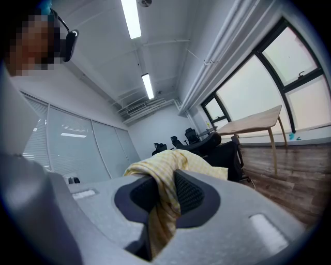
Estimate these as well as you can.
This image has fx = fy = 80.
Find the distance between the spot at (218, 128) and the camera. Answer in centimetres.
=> Around 315.0 centimetres
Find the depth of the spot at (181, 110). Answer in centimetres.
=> Around 385.7 centimetres
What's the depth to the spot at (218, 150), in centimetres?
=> Around 55.6 centimetres
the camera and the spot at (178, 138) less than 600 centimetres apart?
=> Yes
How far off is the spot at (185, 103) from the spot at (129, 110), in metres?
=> Around 2.837 metres
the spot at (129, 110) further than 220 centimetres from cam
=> Yes
